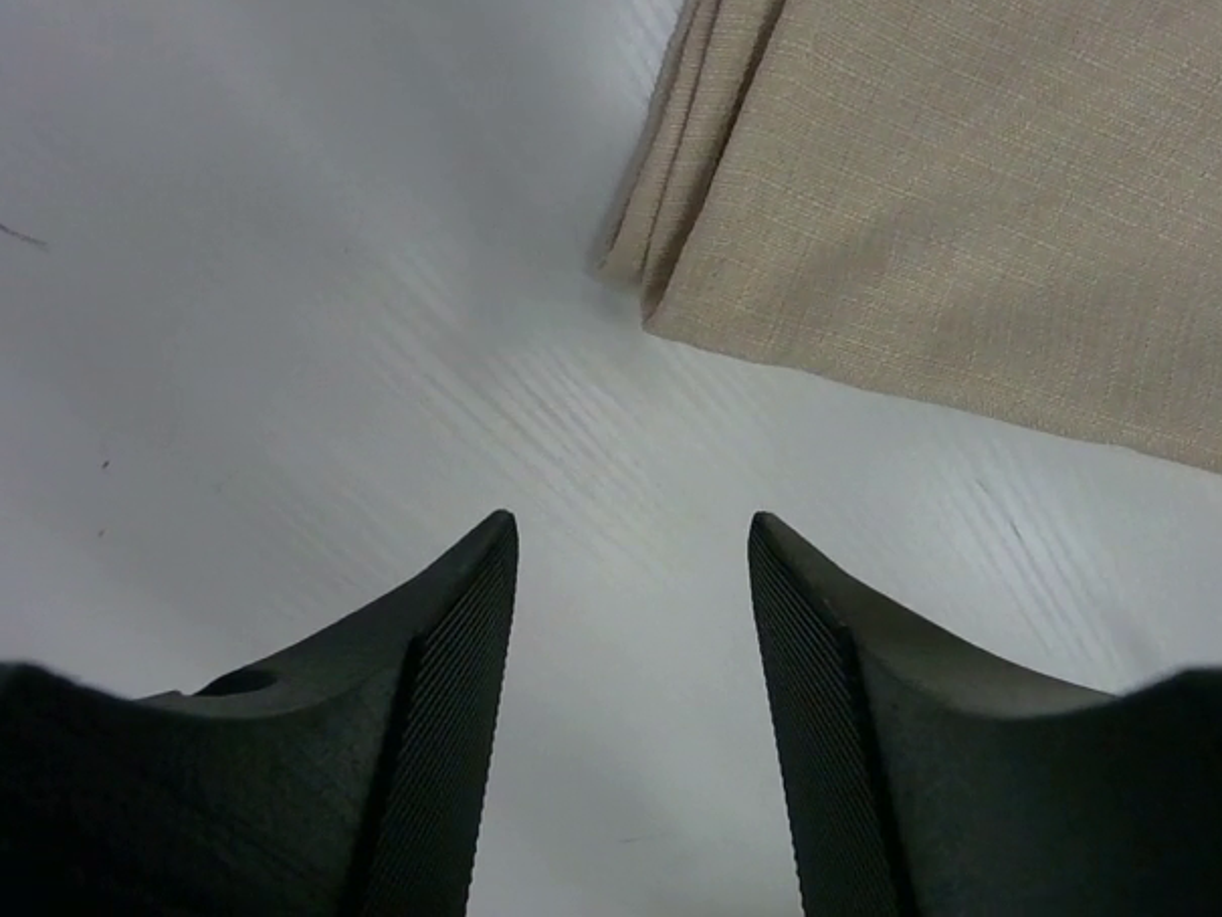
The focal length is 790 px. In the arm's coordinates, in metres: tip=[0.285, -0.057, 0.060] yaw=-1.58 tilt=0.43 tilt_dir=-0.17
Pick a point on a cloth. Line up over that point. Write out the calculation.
Cloth: at (980, 180)
Going straight down, the gripper lands at: (611, 426)
Error right in the picture ≈ 0.079 m
Error up in the picture ≈ 0.059 m
Picture right, in the arm's axes = (cos(yaw), sin(yaw)) = (cos(-1.58), sin(-1.58)) = (-0.009, -1.000)
Picture up, in the arm's axes = (-sin(yaw), cos(yaw)) = (1.000, -0.009)
Move = error right × picture right + error up × picture up = 0.079 × (-0.009, -1.000) + 0.059 × (1.000, -0.009) = (0.058, -0.080) m
Target = tip + move = (0.285, -0.057) + (0.058, -0.080) = (0.343, -0.137) m
Length of the move = √(0.058² + (-0.080)²) = 0.099 m
Lined up before moving (within 0.02 m)? 0.099 ≥ 0.02, so no
